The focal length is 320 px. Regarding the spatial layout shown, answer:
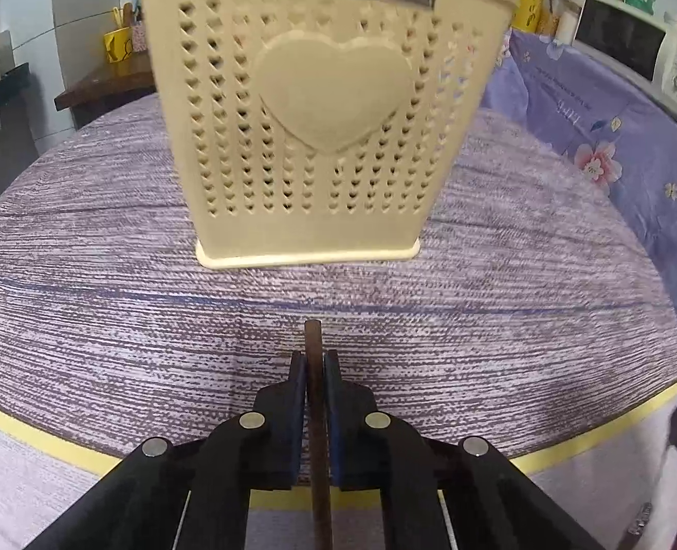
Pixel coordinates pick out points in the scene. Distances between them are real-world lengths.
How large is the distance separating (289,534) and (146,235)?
18.4cm

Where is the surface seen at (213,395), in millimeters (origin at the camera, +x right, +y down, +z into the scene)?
(-54, 52, 123)

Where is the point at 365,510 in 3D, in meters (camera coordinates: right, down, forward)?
(0.013, 0.094, 0.100)

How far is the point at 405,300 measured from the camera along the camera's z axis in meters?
0.169

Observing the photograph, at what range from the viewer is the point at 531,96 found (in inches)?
27.64

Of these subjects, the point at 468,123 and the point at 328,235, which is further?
the point at 328,235

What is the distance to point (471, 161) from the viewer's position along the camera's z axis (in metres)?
0.290

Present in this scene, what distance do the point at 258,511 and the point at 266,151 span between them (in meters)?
0.143

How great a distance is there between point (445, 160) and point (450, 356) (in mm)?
96

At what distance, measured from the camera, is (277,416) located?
8.0cm

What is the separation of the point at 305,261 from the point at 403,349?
7.1 centimetres

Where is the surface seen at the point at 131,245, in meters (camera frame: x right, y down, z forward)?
(-0.129, -0.019, 0.167)

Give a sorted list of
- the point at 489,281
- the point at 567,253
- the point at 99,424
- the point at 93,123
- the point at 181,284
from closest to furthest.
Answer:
1. the point at 99,424
2. the point at 181,284
3. the point at 489,281
4. the point at 567,253
5. the point at 93,123

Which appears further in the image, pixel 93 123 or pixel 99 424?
pixel 93 123

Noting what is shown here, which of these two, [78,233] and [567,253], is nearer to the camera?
[78,233]

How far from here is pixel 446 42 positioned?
8.8 cm

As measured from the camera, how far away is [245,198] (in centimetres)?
13.7

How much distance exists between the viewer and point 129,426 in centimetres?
10.4

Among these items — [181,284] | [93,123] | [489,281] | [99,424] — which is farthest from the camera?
[93,123]

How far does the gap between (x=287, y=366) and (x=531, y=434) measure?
131 mm

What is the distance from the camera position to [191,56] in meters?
0.079

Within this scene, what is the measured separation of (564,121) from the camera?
0.609 m
